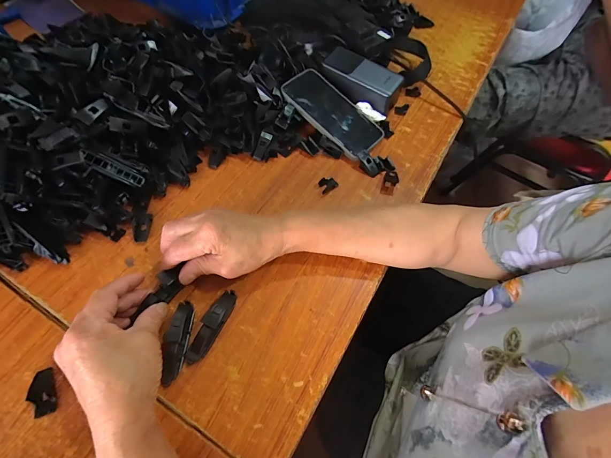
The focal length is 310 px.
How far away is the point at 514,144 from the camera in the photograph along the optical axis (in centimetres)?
91.7

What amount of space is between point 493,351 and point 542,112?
2.591 ft

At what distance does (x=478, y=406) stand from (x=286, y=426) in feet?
0.564

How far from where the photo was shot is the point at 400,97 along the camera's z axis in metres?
0.555

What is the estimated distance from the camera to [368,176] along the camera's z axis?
1.523 feet

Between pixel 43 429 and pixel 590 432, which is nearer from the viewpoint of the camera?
pixel 590 432

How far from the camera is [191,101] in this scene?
430mm

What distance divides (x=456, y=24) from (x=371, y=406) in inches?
31.17

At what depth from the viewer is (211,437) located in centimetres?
29.3

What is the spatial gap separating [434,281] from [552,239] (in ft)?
0.836

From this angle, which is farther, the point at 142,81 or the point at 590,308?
the point at 142,81

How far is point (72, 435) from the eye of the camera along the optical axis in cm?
29.4

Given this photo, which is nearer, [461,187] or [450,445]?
[450,445]

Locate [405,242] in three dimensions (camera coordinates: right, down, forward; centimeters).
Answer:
(11.3, 1.5, 35.6)

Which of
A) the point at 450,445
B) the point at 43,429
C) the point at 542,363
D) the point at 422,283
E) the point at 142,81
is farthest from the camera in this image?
the point at 422,283

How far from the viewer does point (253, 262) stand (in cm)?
33.1

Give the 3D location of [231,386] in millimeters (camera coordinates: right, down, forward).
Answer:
(-74, 157, 315)

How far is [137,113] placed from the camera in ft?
1.309

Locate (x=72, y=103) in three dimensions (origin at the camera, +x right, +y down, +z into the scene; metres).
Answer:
(-0.283, -0.152, 0.382)

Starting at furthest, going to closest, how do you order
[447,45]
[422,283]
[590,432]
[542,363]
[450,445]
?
[447,45]
[422,283]
[450,445]
[542,363]
[590,432]

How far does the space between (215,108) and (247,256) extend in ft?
0.823

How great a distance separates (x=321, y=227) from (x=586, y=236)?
0.221m

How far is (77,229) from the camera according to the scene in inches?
15.21
